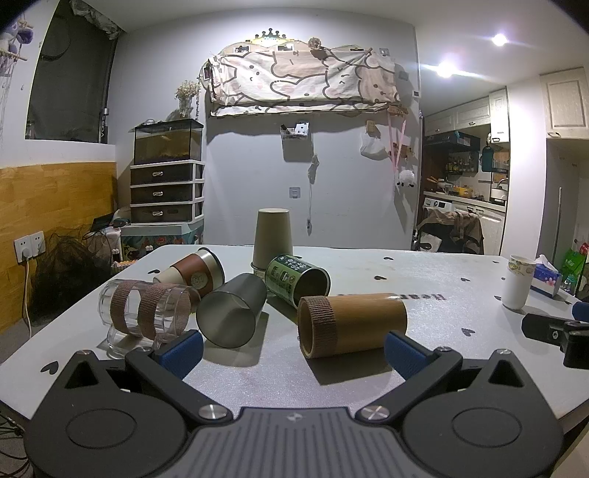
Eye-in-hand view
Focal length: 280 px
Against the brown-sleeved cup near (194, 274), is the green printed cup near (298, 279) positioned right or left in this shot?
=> right
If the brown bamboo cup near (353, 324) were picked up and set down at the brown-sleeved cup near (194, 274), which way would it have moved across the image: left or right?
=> left
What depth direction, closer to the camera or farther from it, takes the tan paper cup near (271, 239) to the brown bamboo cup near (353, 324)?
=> closer
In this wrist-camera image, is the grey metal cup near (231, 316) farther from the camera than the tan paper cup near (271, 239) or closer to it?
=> closer
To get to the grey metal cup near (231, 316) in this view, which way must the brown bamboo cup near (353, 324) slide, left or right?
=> left
